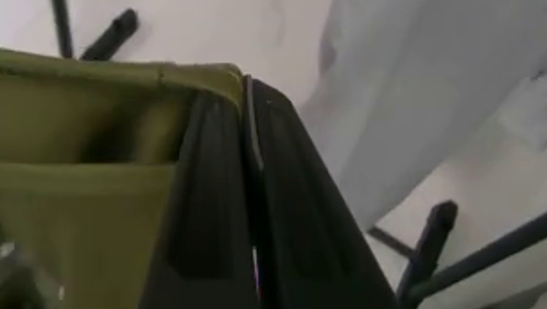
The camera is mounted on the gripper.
(1) Determine whether the spot at pixel column 303, row 54 is positioned farther from the camera than the spot at pixel column 420, row 273. (Y/N)
Solution: Y.
(2) Kindly provide the distance between the spot at pixel column 424, row 216 and the spot at pixel column 470, row 185.
Solution: 121 mm.
(3) How far is the spot at pixel column 424, row 216 from me, looking through this camera?
Solution: 1120 mm.
(4) What depth would a depth sensor at the camera report for the spot at pixel column 189, row 51?
Solution: 1164 mm.
(5) Along the viewing direction, how far away is the spot at pixel column 113, row 36?
Solution: 1104 mm.
(6) what is distance between the spot at pixel column 189, row 51 and the spot at pixel column 420, row 273
Solution: 595 mm.
(7) I need to know: is the spot at pixel column 451, row 184 over 500 mm from the camera? (Y/N)
Solution: Y.
